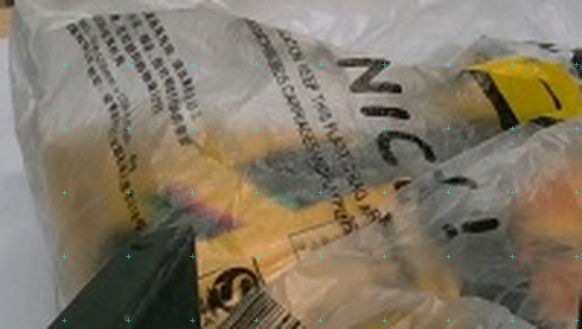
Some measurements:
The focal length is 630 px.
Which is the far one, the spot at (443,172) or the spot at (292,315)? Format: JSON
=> {"estimate": "spot at (443,172)"}
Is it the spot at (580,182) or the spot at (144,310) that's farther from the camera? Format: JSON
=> {"estimate": "spot at (580,182)"}
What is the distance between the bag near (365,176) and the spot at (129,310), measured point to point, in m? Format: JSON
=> {"estimate_m": 0.102}
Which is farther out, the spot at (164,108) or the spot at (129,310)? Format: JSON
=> {"estimate": "spot at (164,108)"}
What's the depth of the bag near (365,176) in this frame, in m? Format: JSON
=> {"estimate_m": 0.168}
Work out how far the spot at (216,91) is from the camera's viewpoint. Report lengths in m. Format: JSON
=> {"estimate_m": 0.188}
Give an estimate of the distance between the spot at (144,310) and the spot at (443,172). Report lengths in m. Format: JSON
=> {"estimate_m": 0.105}
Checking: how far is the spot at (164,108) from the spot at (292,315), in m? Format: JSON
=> {"estimate_m": 0.078}
